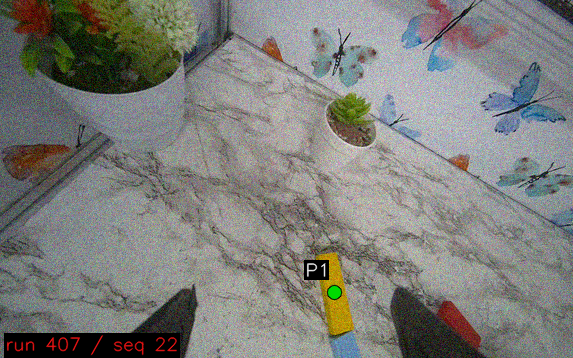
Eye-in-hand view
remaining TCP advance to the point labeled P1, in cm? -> 11.5 cm
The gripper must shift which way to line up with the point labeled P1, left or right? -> right
